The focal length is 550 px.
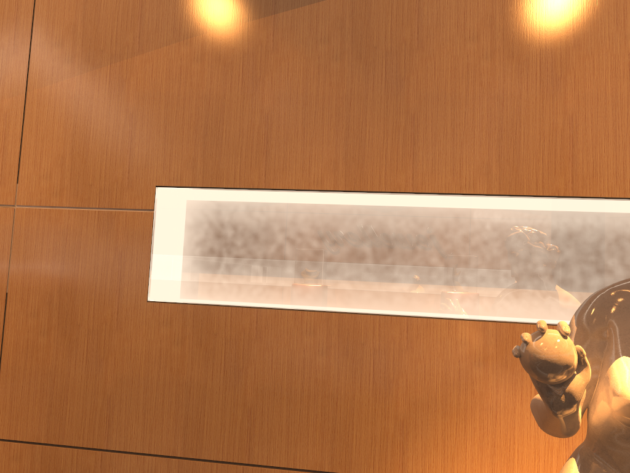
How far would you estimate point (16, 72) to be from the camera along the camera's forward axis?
6.72 ft

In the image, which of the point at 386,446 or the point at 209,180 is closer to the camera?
the point at 386,446

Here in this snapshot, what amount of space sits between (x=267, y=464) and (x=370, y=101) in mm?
1252

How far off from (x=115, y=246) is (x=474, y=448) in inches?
54.2

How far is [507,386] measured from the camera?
1.71m

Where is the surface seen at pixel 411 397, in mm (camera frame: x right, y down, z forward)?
(308, 514, 1744)

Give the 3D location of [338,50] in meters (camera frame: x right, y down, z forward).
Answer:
(0.08, -0.64, 1.88)

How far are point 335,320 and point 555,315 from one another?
0.69 metres

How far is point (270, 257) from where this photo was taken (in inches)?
73.0

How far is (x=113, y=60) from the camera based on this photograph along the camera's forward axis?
6.55 ft

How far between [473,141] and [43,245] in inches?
60.9

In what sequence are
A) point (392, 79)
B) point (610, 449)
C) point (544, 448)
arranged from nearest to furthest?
point (610, 449) < point (544, 448) < point (392, 79)

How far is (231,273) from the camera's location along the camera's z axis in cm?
187

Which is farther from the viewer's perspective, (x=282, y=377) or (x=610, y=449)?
(x=282, y=377)

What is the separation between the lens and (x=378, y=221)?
5.95 feet

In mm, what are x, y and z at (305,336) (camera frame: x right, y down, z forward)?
(-32, 331, 1809)

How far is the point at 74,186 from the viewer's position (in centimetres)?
197

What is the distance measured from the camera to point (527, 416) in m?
1.69

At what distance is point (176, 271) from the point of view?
6.22 feet

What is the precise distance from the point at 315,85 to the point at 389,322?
0.84 m

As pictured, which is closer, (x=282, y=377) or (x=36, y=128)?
(x=282, y=377)

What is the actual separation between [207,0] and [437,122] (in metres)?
0.93

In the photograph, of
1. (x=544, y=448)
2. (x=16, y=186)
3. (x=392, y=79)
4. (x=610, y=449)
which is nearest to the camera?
(x=610, y=449)
